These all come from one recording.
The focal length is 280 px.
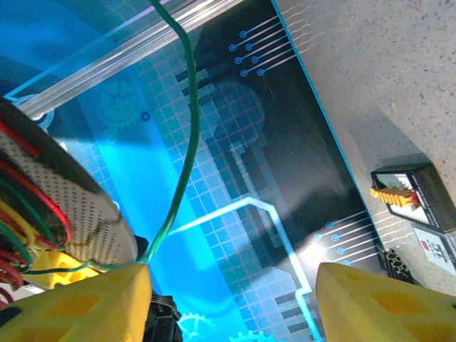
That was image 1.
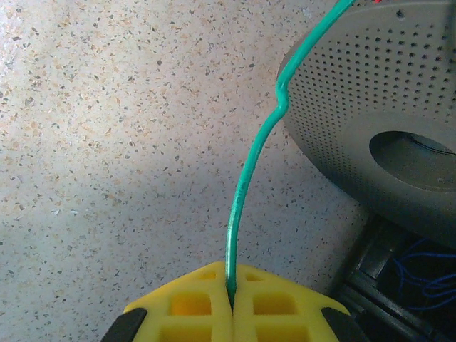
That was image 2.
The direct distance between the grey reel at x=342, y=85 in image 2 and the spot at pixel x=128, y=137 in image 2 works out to 14.5 cm.
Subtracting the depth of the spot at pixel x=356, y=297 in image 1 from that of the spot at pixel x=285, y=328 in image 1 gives 68.5 cm.
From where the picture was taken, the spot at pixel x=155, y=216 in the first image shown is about 79.4 cm away.
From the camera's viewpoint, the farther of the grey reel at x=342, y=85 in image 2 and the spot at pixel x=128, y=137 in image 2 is the spot at pixel x=128, y=137 in image 2.
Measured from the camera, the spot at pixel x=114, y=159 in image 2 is 19.9 cm away.
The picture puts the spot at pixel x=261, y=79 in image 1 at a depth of 71.5 cm.
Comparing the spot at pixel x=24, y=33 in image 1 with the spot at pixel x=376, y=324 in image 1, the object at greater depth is the spot at pixel x=24, y=33 in image 1.
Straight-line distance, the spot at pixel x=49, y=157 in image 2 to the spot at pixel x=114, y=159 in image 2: 4.1 cm.
